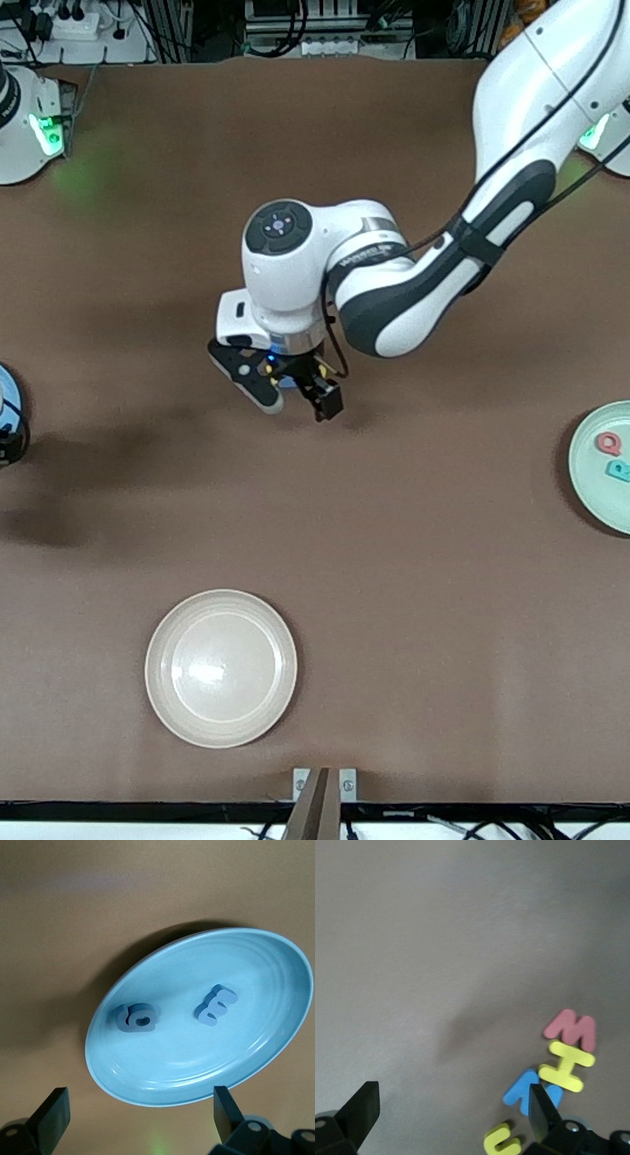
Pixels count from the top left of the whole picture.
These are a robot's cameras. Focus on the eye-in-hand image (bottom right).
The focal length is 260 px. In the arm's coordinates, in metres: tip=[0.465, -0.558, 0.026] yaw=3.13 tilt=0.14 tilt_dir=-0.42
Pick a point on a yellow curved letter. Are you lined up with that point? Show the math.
Yellow curved letter: pixel (492, 1143)
Where the gripper would land: (462, 1079)
Error right in the image ≈ 0.023 m
Error up in the image ≈ -0.048 m
Image right, in the arm's axes = (cos(yaw), sin(yaw)) = (cos(3.13), sin(3.13)) = (-1.000, 0.012)
Image up, in the arm's axes = (-sin(yaw), cos(yaw)) = (-0.012, -1.000)
Move = error right × image right + error up × image up = 0.023 × (-1.000, 0.012) + (-0.048) × (-0.012, -1.000) = (-0.022, 0.048) m
Goal = tip + move = (0.465, -0.558) + (-0.022, 0.048) = (0.443, -0.510) m
Distance to move = √((-0.022)² + 0.048²) = 0.053 m
Lined up (within 0.02 m)? 0.053 ≥ 0.02, so no
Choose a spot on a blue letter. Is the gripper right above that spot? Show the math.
Blue letter: pixel (521, 1091)
Where the gripper would land: (462, 1079)
Error right in the image ≈ 0.044 m
Error up in the image ≈ -0.006 m
Image right, in the arm's axes = (cos(yaw), sin(yaw)) = (cos(3.13), sin(3.13)) = (-1.000, 0.012)
Image up, in the arm's axes = (-sin(yaw), cos(yaw)) = (-0.012, -1.000)
Move = error right × image right + error up × image up = 0.044 × (-1.000, 0.012) + (-0.006) × (-0.012, -1.000) = (-0.044, 0.007) m
Goal = tip + move = (0.465, -0.558) + (-0.044, 0.007) = (0.421, -0.551) m
Distance to move = √((-0.044)² + 0.007²) = 0.045 m
Lined up (within 0.02 m)? 0.045 ≥ 0.02, so no
